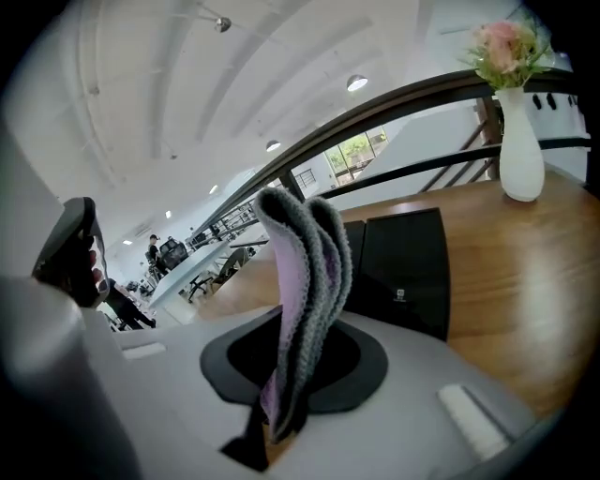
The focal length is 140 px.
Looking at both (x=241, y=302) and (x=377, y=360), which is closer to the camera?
(x=377, y=360)

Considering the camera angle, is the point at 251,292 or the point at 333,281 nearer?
the point at 333,281

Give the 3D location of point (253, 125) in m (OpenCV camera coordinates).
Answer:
(-1.603, -4.039, 4.123)

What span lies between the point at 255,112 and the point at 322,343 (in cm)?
570.9

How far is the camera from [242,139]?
4496 millimetres

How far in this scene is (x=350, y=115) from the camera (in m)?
0.367

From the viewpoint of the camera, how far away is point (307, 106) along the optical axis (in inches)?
156.60

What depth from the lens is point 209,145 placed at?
3941 millimetres

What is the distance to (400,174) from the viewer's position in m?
0.422

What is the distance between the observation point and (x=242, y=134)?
4.311 metres

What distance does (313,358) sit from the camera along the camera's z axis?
66 mm

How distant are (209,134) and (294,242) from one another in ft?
18.656

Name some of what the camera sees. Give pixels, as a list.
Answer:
- telephone (403, 267)
- folded cloth (302, 282)

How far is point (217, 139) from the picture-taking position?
3.923m

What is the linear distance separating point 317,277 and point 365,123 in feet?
1.767

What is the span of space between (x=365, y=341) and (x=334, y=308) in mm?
24

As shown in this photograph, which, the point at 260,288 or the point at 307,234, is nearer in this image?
the point at 307,234

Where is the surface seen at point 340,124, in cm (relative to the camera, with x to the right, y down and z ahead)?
(14.3, -39.0, 39.5)
